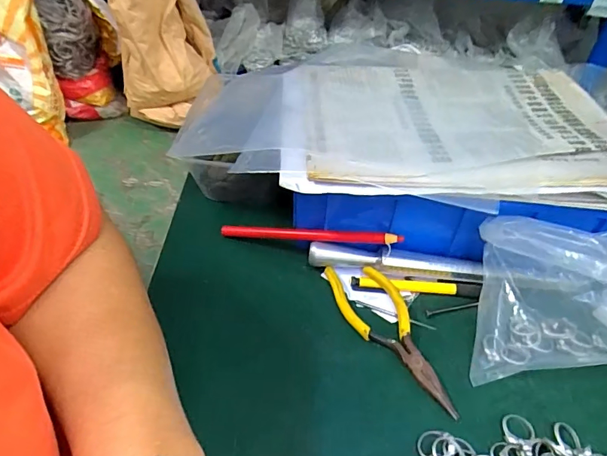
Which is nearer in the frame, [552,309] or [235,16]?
[552,309]

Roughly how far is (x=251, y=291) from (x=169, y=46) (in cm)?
181.3

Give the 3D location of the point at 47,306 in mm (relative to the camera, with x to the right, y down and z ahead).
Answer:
(-136, 42, 237)

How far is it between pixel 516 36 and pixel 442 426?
1.564 m

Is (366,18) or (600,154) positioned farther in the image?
(366,18)

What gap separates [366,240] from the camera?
356 mm

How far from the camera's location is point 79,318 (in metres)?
0.235

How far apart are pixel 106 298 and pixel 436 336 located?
0.237 m

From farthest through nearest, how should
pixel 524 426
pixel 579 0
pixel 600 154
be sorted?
pixel 579 0 > pixel 600 154 > pixel 524 426

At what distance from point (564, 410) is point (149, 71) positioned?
1.872 m

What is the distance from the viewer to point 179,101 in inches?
71.97

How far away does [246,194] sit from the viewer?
0.420 meters

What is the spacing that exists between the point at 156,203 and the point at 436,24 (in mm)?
1179

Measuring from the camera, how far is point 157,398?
8.45 inches

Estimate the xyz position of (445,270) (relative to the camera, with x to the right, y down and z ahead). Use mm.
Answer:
(119, 35, 365)

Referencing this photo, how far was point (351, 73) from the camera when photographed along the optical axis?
44.2 cm

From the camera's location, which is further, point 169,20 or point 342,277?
point 169,20

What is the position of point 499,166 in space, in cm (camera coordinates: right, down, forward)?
(14.8, -4.6, 32.8)

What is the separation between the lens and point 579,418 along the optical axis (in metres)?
0.298

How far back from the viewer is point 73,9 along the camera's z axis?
205.7cm

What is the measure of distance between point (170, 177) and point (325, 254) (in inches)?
55.42

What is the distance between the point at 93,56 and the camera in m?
2.068

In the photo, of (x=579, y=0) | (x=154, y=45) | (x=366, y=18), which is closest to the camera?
(x=579, y=0)
